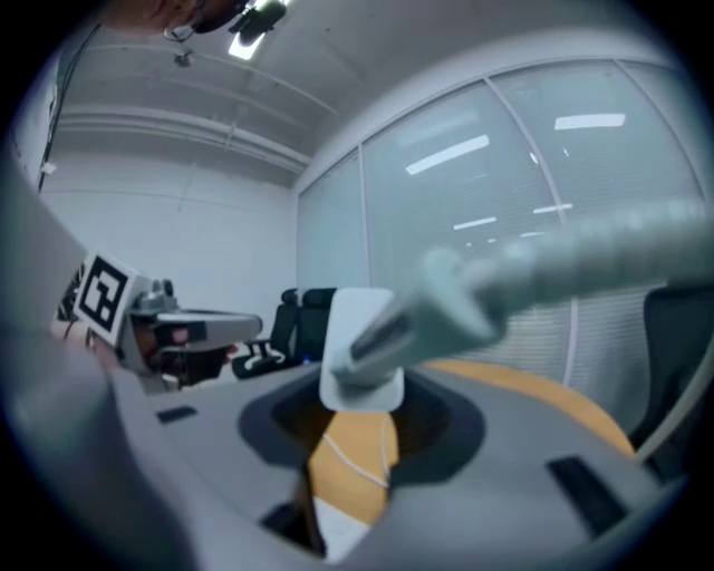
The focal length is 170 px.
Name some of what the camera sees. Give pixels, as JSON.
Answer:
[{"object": "charger", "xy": [364, 310]}]

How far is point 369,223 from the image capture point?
1150mm

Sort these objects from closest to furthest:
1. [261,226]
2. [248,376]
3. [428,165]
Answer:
[428,165], [248,376], [261,226]

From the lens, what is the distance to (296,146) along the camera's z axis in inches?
79.34

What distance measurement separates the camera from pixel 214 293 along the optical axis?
1.416 m

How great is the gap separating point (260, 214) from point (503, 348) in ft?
8.198

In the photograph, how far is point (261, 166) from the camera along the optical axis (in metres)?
1.812

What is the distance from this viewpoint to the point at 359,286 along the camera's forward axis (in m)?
1.208

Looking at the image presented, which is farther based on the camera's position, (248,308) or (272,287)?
(272,287)

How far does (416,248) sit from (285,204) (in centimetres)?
193.7

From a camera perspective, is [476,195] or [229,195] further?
[229,195]

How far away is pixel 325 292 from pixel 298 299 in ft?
1.760

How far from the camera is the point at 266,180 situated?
1854 mm

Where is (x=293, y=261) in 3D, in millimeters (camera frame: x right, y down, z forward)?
(-872, -241, 2054)

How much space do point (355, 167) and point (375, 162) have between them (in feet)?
0.755

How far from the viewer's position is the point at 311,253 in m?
1.681

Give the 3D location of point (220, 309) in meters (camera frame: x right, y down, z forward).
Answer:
(-1.488, 0.308, 1.442)

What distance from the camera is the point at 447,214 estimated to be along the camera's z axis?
78.5cm
